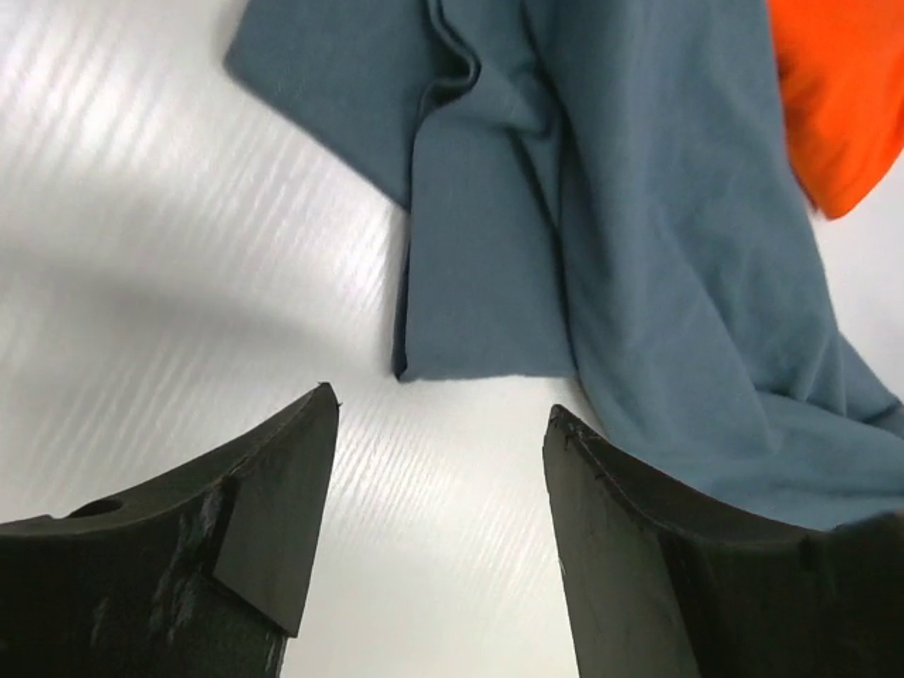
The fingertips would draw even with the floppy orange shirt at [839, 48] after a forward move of 19.4 cm.
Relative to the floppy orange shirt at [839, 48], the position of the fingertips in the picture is lower.
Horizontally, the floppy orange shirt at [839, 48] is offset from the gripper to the right.
